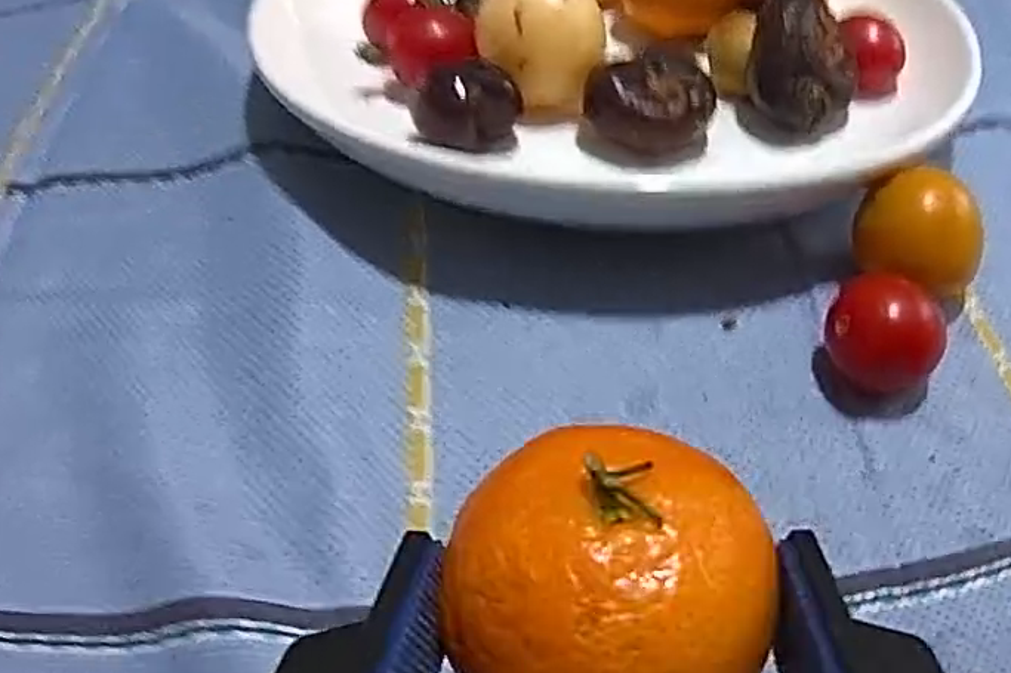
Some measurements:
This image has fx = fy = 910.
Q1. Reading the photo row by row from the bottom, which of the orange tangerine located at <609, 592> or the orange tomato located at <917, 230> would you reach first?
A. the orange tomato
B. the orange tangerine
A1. B.

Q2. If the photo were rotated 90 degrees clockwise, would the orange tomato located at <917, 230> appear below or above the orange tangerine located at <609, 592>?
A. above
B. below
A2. B.

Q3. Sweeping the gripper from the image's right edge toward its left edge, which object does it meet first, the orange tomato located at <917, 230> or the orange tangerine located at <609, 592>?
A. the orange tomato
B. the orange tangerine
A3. A.

